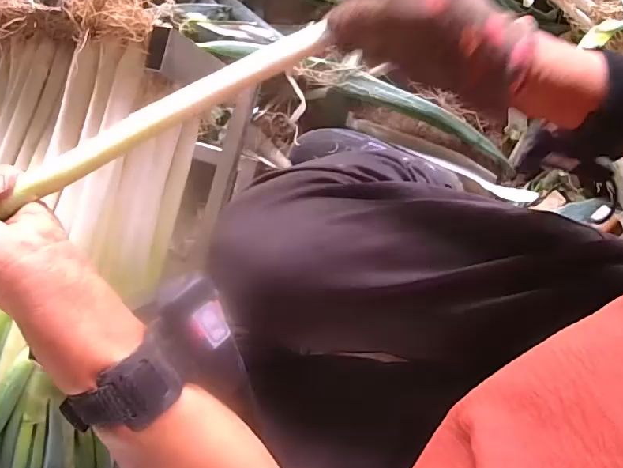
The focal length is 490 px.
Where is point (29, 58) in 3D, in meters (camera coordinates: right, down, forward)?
(-0.290, -0.181, 0.415)

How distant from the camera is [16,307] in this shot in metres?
0.20

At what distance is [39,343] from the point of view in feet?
0.68

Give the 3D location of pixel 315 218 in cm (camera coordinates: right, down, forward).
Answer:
(0.2, -0.9, 27.3)

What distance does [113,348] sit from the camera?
22.4cm

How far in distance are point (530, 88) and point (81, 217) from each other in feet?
1.16

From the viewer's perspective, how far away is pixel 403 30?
0.24 metres

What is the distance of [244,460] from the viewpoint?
0.818 feet

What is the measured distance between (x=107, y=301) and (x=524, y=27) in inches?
11.35

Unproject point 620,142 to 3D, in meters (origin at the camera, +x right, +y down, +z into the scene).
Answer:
(0.193, -0.055, 0.252)

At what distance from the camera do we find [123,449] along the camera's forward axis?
0.740 feet

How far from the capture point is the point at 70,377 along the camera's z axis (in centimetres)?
21.3

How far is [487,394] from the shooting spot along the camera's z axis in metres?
0.24

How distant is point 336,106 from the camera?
67.1 centimetres

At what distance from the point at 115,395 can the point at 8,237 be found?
9.6cm
